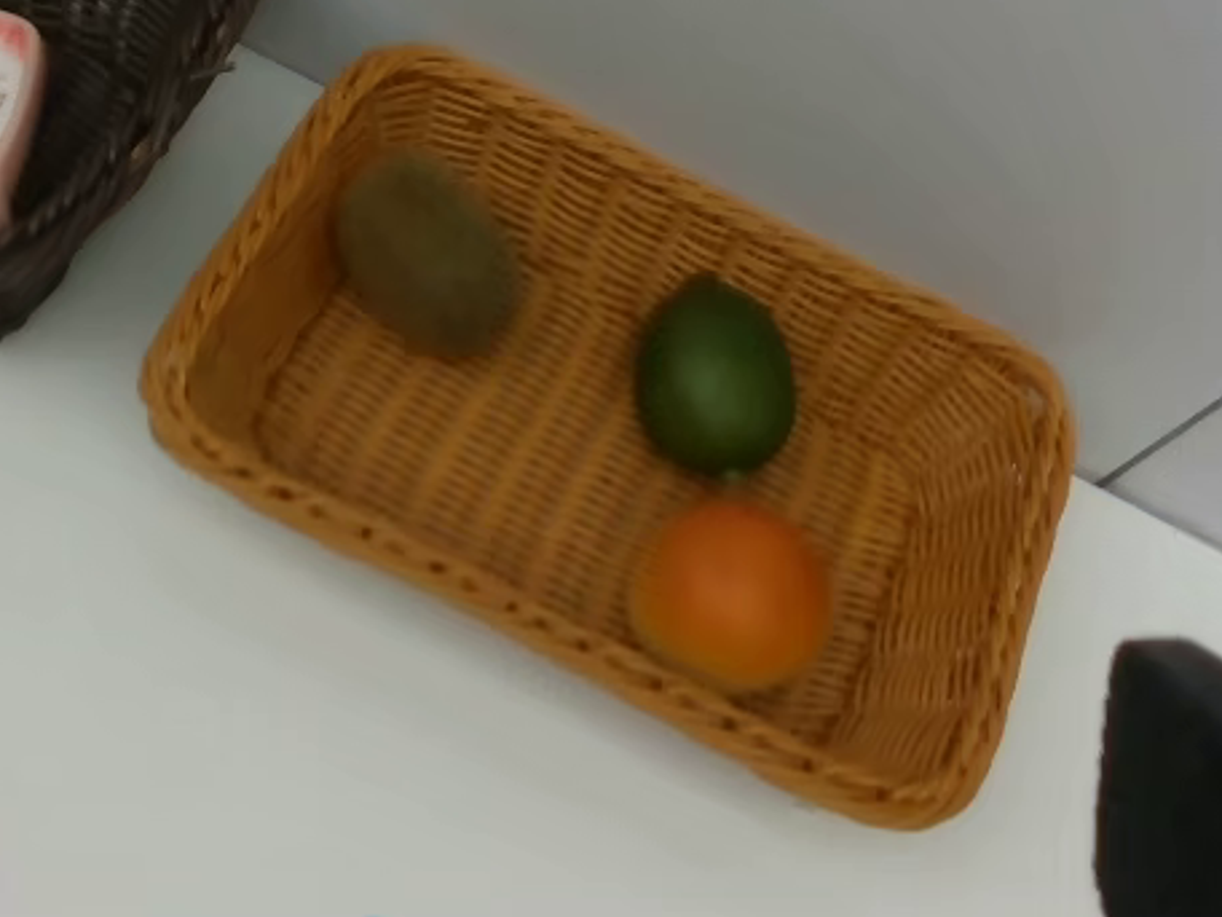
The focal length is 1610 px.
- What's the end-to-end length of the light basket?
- Physically, the light basket is about 29.9 centimetres in length.
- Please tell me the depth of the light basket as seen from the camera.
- The picture puts the light basket at a depth of 53.2 centimetres.
